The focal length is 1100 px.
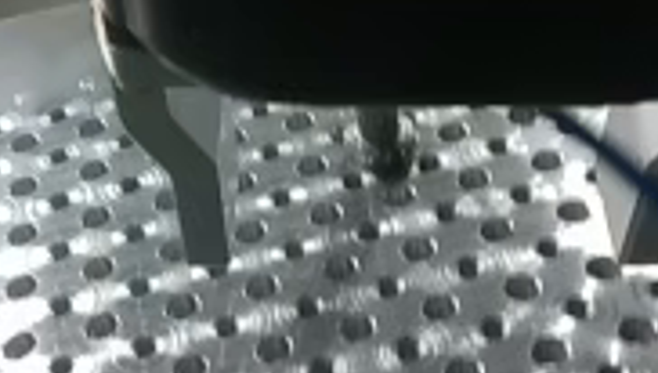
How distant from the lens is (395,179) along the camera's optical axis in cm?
28.6

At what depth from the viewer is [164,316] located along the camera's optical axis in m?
0.263

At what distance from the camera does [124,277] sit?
0.274 meters

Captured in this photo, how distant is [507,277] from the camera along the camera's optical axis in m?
0.256

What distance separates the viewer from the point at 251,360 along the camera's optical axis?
0.249 metres

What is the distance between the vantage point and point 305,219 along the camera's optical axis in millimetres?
280

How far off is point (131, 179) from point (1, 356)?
6.3 cm

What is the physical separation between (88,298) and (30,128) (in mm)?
75

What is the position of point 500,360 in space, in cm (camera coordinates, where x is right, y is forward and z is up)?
(3.8, 23.9, -3.8)

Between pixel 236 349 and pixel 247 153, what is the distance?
6.8 cm

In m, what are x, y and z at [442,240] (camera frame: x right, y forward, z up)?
(0.028, 0.267, -0.013)

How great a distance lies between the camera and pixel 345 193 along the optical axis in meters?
0.284

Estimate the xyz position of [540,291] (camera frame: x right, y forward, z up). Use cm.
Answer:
(4.9, 25.2, -2.4)

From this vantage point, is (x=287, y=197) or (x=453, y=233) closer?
(x=453, y=233)

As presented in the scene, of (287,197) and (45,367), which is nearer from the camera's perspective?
(45,367)

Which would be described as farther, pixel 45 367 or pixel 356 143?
pixel 356 143

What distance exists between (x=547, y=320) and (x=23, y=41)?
0.202 metres

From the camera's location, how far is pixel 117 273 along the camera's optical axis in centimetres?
27.6

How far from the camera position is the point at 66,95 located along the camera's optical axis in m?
0.334

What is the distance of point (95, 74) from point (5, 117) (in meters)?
0.030

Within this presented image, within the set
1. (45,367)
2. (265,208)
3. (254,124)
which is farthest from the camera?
(254,124)

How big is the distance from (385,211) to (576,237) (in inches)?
1.89

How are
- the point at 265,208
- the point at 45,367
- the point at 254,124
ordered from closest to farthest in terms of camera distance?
the point at 45,367 → the point at 265,208 → the point at 254,124
